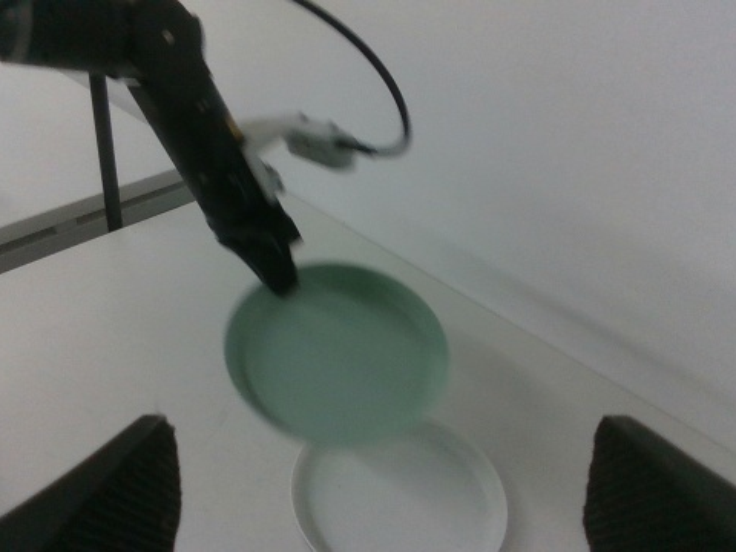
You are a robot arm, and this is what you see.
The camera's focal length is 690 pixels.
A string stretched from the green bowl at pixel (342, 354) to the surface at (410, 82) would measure 34.6 cm.
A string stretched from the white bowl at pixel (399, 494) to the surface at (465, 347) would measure 21.7 cm.
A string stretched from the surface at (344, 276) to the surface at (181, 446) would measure 21.2 cm.
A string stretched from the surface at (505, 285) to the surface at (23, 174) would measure 68.9 cm.
